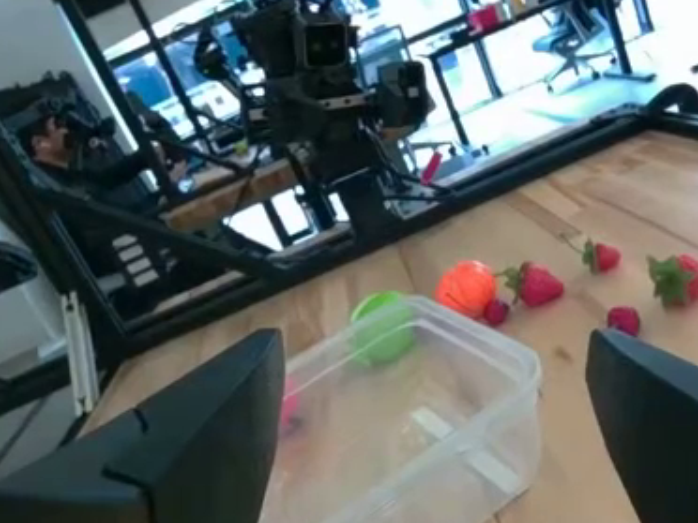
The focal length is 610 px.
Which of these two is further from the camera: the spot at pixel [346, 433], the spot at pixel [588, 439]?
spot at pixel [346, 433]

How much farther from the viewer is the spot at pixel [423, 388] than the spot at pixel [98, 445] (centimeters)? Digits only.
36.9

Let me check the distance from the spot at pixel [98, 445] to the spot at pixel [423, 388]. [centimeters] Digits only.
38.4

